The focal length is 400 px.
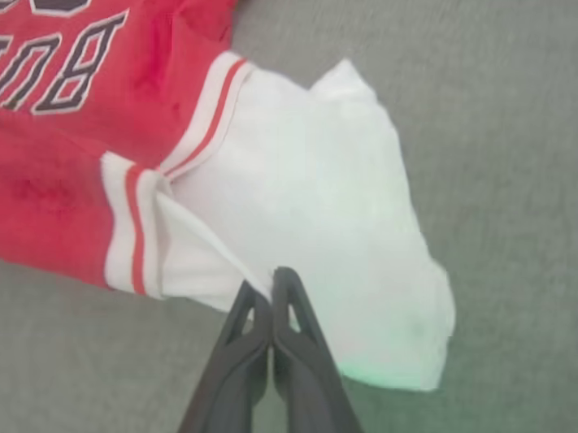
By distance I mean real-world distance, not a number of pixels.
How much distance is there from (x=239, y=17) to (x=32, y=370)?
0.207 meters

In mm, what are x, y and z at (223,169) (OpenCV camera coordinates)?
(-28, -20, 170)

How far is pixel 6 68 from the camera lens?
0.680ft

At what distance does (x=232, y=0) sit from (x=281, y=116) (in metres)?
0.092

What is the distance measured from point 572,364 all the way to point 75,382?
0.197 meters

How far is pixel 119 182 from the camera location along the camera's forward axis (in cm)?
15.4

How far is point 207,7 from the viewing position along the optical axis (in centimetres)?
20.9

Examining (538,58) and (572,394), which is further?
(538,58)

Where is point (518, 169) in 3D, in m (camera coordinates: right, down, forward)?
(0.098, -0.020, 0.178)

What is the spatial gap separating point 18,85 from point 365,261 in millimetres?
199

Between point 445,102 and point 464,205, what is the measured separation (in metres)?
0.052

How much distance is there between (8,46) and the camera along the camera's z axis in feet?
0.702

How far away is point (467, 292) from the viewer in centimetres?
16.2

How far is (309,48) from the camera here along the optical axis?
0.212 m

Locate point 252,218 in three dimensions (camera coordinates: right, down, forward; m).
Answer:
(-0.015, 0.001, 0.160)

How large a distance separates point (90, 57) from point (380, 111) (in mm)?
149

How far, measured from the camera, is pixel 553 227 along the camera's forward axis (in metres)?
0.168

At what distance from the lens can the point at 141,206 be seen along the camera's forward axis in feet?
0.504

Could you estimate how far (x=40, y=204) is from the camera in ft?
0.553

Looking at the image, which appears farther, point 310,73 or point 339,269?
point 310,73
